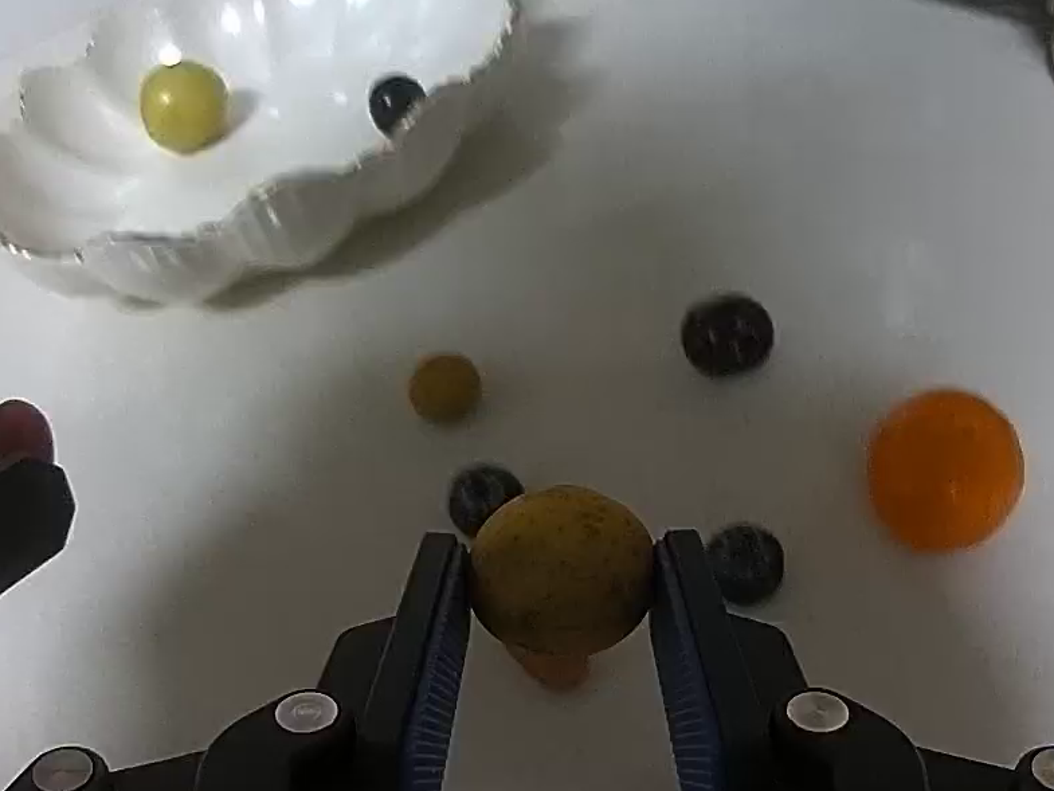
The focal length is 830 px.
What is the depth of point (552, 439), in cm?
25.6
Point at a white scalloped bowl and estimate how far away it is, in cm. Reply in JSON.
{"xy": [304, 30], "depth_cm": 44.0}
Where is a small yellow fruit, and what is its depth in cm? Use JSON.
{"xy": [184, 97], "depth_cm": 37.1}
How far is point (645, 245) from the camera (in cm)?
31.0
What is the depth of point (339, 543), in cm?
24.1
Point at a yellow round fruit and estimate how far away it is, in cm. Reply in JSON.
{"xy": [564, 557], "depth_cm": 11.0}
